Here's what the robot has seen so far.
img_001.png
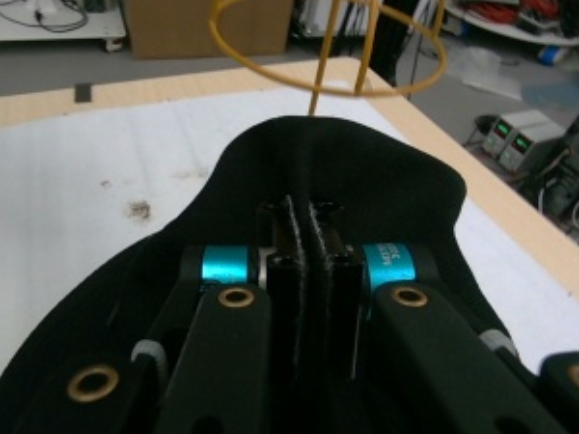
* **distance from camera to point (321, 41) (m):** 2.1
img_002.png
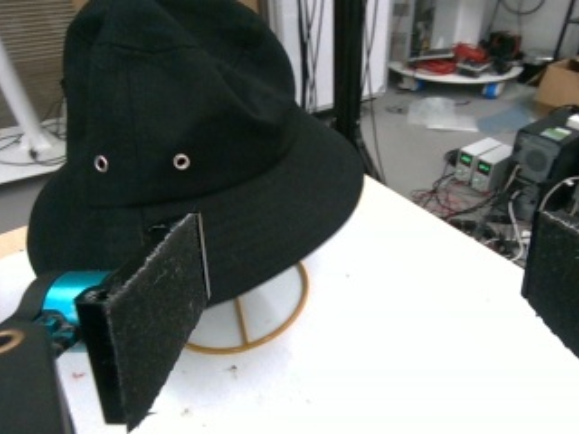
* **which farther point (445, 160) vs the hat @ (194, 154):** point (445, 160)
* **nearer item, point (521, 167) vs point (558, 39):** point (521, 167)
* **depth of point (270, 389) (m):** 0.3
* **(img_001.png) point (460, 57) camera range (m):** 2.4
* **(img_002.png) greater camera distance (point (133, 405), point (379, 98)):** point (379, 98)
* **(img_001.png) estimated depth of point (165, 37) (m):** 1.8
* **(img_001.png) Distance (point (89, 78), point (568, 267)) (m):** 1.8
